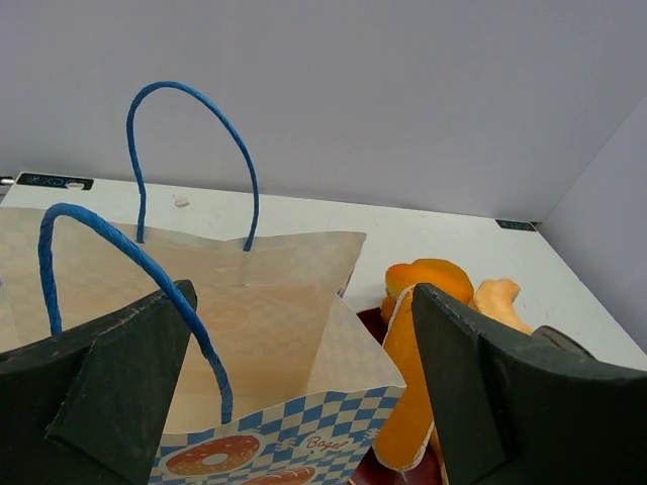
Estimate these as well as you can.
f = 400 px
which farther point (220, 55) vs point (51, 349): point (220, 55)
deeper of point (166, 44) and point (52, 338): point (166, 44)
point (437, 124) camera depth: 75.6 cm
